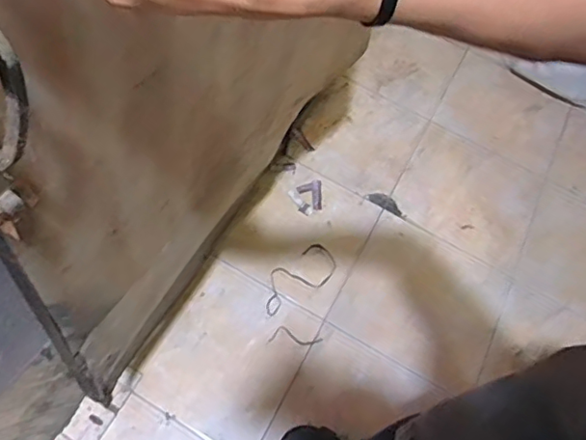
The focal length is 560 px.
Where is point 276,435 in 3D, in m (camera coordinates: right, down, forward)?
(-0.041, 0.495, 1.311)

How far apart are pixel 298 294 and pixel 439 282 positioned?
0.398 meters

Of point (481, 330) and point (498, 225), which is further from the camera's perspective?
point (498, 225)

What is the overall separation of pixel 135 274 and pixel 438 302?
3.175 feet

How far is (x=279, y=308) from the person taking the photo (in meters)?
1.452

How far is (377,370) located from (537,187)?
2.571 ft

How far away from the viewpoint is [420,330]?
1495 mm

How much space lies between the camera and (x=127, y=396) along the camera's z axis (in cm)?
127.0

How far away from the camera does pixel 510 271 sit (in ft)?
5.455

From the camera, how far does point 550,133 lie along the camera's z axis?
6.586ft

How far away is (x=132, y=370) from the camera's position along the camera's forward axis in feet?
4.245

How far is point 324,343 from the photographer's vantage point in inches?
56.68

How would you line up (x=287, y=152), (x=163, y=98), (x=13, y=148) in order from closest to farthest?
(x=13, y=148)
(x=163, y=98)
(x=287, y=152)

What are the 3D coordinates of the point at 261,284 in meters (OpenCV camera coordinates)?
(-0.083, 0.167, 1.470)

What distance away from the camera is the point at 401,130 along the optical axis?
6.260 feet

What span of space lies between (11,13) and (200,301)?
3.588ft

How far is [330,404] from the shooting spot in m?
1.381

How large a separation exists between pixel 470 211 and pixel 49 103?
1457 millimetres

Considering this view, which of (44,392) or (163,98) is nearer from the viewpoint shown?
(163,98)

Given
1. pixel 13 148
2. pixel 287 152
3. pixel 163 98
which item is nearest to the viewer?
pixel 13 148

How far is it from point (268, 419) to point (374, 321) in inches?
14.53

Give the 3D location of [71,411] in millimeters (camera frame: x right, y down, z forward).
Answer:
(-510, 441, 1269)

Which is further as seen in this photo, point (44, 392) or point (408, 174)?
point (408, 174)
